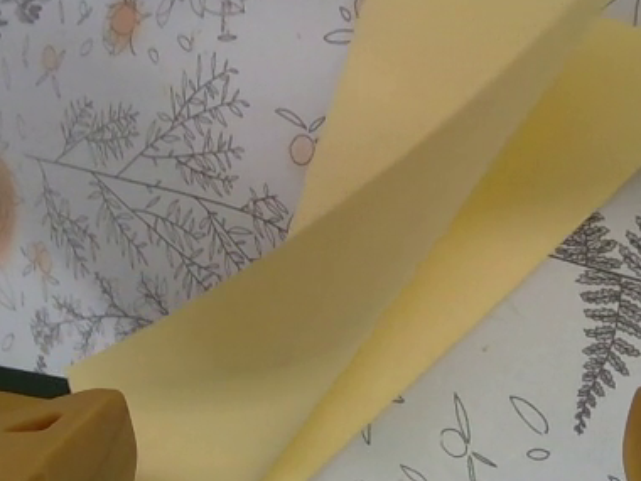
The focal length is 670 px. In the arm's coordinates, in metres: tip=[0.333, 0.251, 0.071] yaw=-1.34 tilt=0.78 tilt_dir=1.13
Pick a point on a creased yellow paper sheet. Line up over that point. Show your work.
Creased yellow paper sheet: pixel (429, 108)
Where the gripper would land: (541, 343)
Offset right in the image: about -0.024 m
Offset up in the image: about 0.049 m
Image right, in the arm's axes = (cos(yaw), sin(yaw)) = (cos(-1.34), sin(-1.34)) = (0.229, -0.973)
Image up, in the arm's axes = (-sin(yaw), cos(yaw)) = (0.973, 0.229)
Move = offset right * image right + offset up * image up = -0.024 * (0.229, -0.973) + 0.049 * (0.973, 0.229) = (0.042, 0.035) m
New position = tip + move = (0.333, 0.251) + (0.042, 0.035) = (0.375, 0.286) m
Distance to move = sqrt(0.042^2 + 0.035^2) = 0.055 m
Already lined up (within 0.02 m)? 0.055 >= 0.02, so no
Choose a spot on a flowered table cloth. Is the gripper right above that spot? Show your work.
Flowered table cloth: pixel (91, 46)
Where the gripper would land: (541, 343)
Offset right in the image: about -0.163 m
Offset up in the image: about 0.080 m
Image right, in the arm's axes = (cos(yaw), sin(yaw)) = (cos(-1.34), sin(-1.34)) = (0.229, -0.973)
Image up, in the arm's axes = (-sin(yaw), cos(yaw)) = (0.973, 0.229)
Move = offset right * image right + offset up * image up = -0.163 * (0.229, -0.973) + 0.080 * (0.973, 0.229) = (0.041, 0.177) m
New position = tip + move = (0.333, 0.251) + (0.041, 0.177) = (0.374, 0.428) m
Distance to move = sqrt(0.041^2 + 0.177^2) = 0.182 m
Lined up (within 0.02 m)? 0.182 >= 0.02, so no
